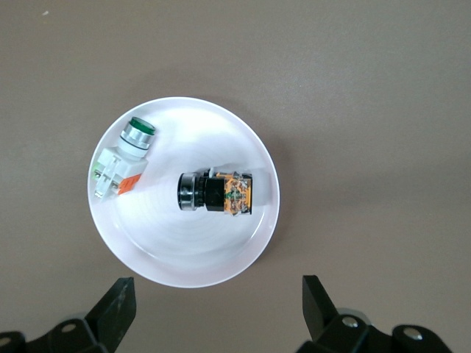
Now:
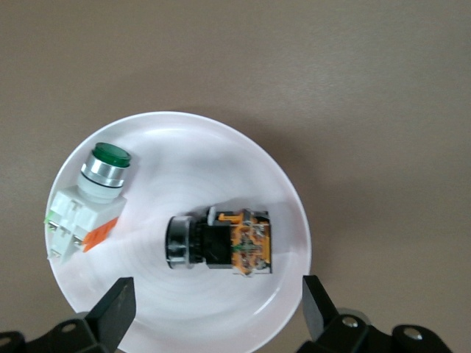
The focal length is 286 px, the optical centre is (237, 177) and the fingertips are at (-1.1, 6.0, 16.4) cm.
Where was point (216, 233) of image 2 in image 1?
[214, 184]
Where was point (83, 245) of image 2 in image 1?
[118, 189]
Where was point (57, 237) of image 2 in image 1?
[100, 182]
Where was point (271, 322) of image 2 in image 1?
[248, 256]
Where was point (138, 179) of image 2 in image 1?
[158, 146]
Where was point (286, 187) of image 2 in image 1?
[266, 158]
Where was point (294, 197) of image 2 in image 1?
[271, 165]
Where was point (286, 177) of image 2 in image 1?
[267, 151]
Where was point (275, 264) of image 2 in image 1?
[254, 213]
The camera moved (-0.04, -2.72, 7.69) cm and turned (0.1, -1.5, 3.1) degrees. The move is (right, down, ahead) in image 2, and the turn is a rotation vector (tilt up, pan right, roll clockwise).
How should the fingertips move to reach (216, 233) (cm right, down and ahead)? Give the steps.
Same point in image 1: (214, 184)
Lens distortion: small
With the camera's turn undone = (214, 184) rotated by (-0.1, 1.5, -3.1) degrees = (222, 186)
Disparity in y = 186 − 233 = -47 px
Pixels from centre = 186 − 177 = 9 px
Depth = (focal length × move down − pixels from centre × move ahead) ÷ disparity = (286 × (-2.72) − 9 × 7.69) ÷ (-47) = (-777.92 − 69.21) ÷ (-47) = -847.13 ÷ (-47) = 18.0 cm
Right of the camera = (x − centre x) × depth ÷ focal length = (216 − 237) × 18.0 ÷ 286 = -1.3 cm
Down from the camera = (y − centre y) × depth ÷ focal length = (233 − 177) × 18.0 ÷ 286 = 3.5 cm
Offset = (right, down, depth) − fingertips = (-1.3, 3.5, 18.0) − (-1.1, 6.0, 16.4) = (-0.2, -2.5, 1.6) cm
If I closed now, would that point be between the fingertips? no
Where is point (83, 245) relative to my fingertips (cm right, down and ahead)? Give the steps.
Same point in image 1: (118, 189)
Lens distortion: small
With the camera's turn undone = (118, 189) rotated by (-0.1, 1.5, -3.1) degrees = (128, 196)
Disparity in y = 196 − 245 = -49 px
Pixels from centre = 196 − 177 = 19 px
Depth = (focal length × move down − pixels from centre × move ahead) ÷ disparity = (286 × (-2.72) − 19 × 7.69) ÷ (-49) = (-777.92 − 146.11) ÷ (-49) = -924.03 ÷ (-49) = 18.9 cm
Right of the camera = (x − centre x) × depth ÷ focal length = (83 − 237) × 18.9 ÷ 286 = -10.2 cm
Down from the camera = (y − centre y) × depth ÷ focal length = (245 − 177) × 18.9 ÷ 286 = 4.5 cm
Offset = (right, down, depth) − fingertips = (-10.2, 4.5, 18.9) − (-1.1, 6.0, 16.4) = (-9.1, -1.5, 2.5) cm
If I closed now, would that point be between the fingertips? no
